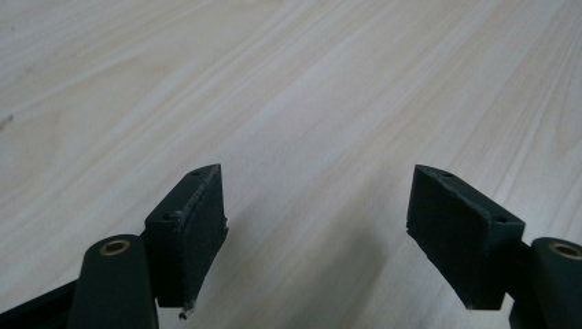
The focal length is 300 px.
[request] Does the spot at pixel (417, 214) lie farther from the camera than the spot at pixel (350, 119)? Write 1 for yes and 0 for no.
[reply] 0
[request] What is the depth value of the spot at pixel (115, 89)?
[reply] ~144 millimetres.
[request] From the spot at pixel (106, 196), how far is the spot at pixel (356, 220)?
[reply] ~102 millimetres.
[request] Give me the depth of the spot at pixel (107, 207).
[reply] ~119 millimetres.
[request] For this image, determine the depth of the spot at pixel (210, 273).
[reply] ~111 millimetres.
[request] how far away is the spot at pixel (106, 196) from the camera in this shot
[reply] ~121 millimetres.
